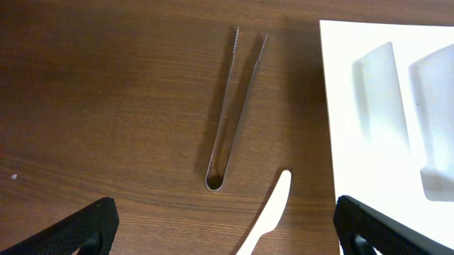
Which side of the fingers is the pale plastic knife on, and how far over?
A. 45 mm left
B. 45 mm right
-> B.
Is it a move to the right to line the TCP up with the thin metal utensil seen at (215, 173)?
A. Yes
B. No
-> B.
From the hand camera, give the pale plastic knife's vertical offset from the gripper centerline.
A. 152 mm up
B. 152 mm down
-> B.
Approach-axis distance from fingertips to the pale plastic knife, please.
A. 230 mm
B. 123 mm
-> B.
